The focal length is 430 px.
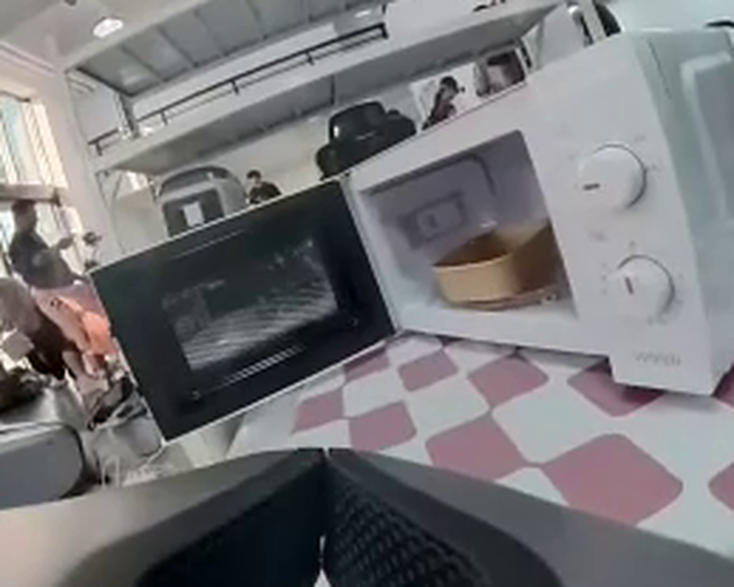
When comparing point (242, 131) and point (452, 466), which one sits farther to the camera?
point (242, 131)

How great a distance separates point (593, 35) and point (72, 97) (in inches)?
75.52

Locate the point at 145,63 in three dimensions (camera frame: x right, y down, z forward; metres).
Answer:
(-0.937, -0.968, 1.515)

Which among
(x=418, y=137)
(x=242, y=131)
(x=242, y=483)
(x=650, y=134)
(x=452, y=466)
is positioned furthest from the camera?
(x=242, y=131)

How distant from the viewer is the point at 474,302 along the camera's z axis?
494mm

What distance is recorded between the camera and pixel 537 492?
26.7 centimetres

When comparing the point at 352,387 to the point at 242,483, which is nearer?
the point at 242,483

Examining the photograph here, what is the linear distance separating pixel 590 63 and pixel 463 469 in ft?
0.967

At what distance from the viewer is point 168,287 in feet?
1.639

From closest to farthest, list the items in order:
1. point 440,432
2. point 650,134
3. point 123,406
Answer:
point 650,134
point 440,432
point 123,406

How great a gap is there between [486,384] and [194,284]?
0.363 m

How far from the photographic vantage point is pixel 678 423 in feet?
0.868

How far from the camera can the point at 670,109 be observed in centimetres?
21.3

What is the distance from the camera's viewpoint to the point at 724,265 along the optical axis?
0.249m

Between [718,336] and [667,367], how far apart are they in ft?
0.133

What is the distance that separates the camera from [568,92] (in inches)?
9.74

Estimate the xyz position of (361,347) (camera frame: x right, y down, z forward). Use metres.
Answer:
(-0.007, 0.075, 0.594)

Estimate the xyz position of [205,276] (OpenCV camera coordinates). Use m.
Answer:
(-0.205, -0.019, 0.518)

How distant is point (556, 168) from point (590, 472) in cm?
22.0

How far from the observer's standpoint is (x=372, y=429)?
42.3 cm

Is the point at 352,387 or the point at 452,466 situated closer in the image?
the point at 452,466

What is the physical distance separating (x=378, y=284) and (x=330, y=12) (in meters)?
1.735

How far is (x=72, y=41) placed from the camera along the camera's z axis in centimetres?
458.7
